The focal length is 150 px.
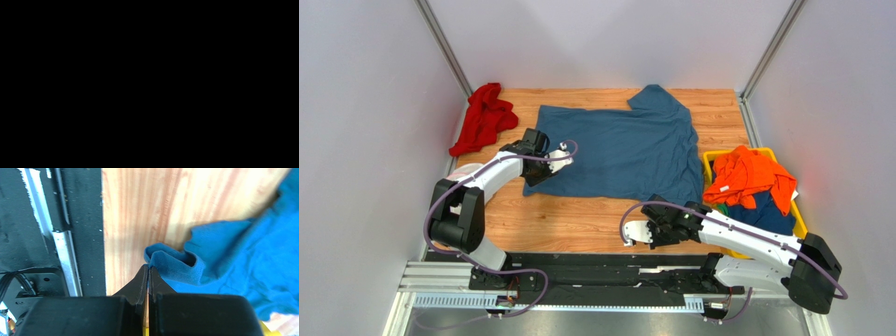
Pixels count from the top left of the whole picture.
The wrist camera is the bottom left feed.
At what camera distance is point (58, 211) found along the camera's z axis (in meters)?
0.14

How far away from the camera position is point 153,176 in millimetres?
134

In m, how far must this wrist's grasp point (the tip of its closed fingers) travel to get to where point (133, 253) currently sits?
0.04

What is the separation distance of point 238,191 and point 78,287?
23.5 cm

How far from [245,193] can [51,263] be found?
0.23 meters

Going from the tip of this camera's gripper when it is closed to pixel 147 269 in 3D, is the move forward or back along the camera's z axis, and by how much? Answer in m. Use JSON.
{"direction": "back", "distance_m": 0.021}

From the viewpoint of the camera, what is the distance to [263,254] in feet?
0.71

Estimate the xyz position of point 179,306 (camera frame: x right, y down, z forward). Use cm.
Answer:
(0.7, 1.2, 3.3)

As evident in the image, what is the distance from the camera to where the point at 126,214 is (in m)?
0.15

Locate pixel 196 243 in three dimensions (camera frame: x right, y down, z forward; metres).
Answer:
(0.060, -0.010, 0.184)

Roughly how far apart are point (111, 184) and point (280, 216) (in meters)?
0.19

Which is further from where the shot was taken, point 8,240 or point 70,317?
point 8,240

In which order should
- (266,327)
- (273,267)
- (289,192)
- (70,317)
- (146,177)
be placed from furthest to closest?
(266,327), (273,267), (289,192), (146,177), (70,317)

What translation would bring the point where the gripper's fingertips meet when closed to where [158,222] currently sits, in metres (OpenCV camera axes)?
(0.013, -0.049, 0.014)

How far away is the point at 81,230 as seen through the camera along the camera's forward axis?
173 mm

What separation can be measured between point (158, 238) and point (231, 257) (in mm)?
98

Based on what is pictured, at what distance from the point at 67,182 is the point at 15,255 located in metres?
0.09

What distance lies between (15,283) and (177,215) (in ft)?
0.66

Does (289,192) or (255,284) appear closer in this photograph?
(289,192)

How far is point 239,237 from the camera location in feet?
0.60

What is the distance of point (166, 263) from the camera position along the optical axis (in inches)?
6.10

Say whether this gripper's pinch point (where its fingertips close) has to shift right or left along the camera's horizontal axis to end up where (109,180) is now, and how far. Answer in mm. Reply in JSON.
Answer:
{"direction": "left", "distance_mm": 33}

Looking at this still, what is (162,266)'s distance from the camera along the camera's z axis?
0.15m

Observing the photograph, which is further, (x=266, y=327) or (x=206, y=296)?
(x=266, y=327)

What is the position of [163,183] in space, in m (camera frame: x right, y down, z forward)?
(0.015, -0.064, 0.140)

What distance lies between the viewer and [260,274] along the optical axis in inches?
9.47

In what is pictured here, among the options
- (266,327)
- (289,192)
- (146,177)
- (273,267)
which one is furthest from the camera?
(266,327)
